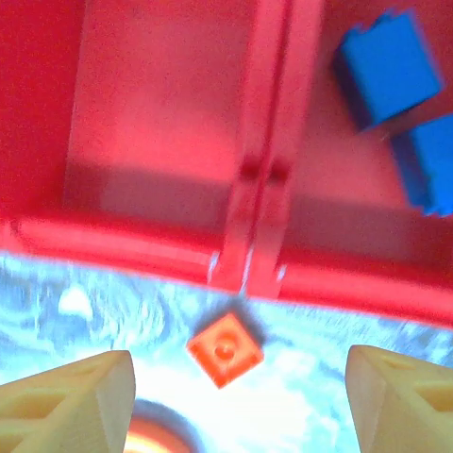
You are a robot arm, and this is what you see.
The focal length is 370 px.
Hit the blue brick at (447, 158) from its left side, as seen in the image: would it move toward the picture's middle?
no
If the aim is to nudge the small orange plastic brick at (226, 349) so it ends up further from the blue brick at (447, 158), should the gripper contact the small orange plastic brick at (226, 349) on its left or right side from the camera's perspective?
right
